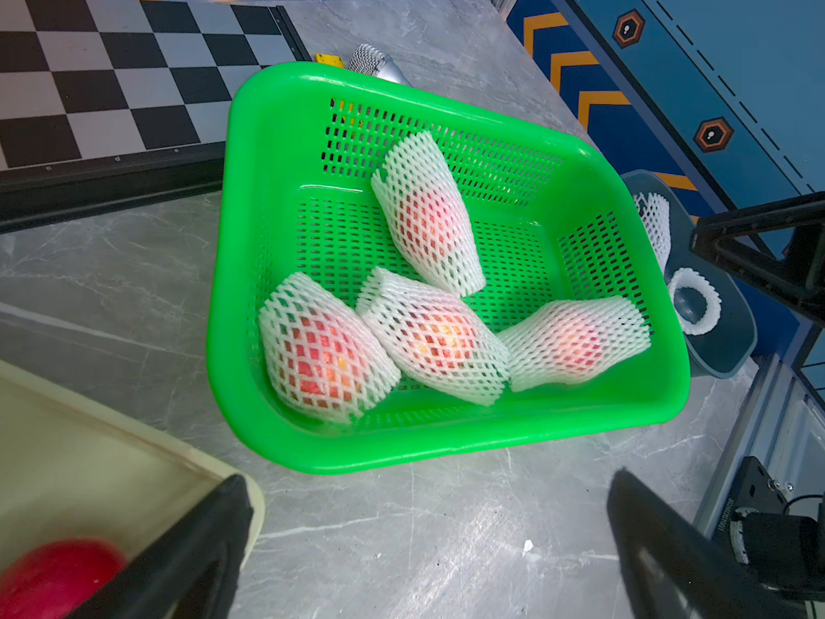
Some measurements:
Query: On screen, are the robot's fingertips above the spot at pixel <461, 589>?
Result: Yes.
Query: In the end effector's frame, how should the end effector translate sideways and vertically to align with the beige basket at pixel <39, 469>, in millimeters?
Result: Left: 218 mm / down: 90 mm.
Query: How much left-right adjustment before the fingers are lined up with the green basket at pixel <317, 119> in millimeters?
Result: Left: 92 mm.
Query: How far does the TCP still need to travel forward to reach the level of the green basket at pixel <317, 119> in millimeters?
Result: Approximately 259 mm.
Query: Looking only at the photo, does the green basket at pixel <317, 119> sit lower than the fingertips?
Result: No.
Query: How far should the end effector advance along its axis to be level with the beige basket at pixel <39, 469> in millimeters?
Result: Approximately 76 mm.
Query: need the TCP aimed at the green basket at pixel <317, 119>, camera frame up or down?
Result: Up.
